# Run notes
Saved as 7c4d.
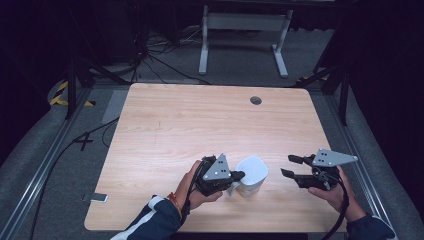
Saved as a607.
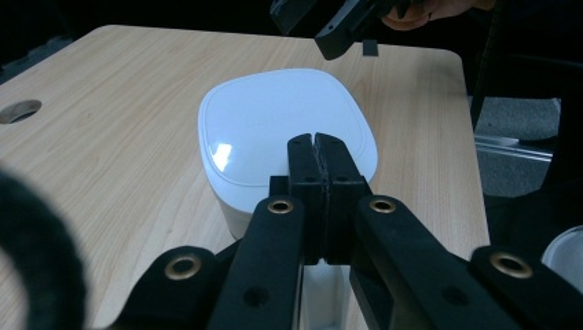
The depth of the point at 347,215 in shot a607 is 3.4 inches.
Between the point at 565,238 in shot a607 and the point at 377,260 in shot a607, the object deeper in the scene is the point at 565,238 in shot a607.
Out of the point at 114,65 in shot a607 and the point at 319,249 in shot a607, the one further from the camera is the point at 114,65 in shot a607.
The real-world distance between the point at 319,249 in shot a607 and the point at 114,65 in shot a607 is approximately 18.4 inches.
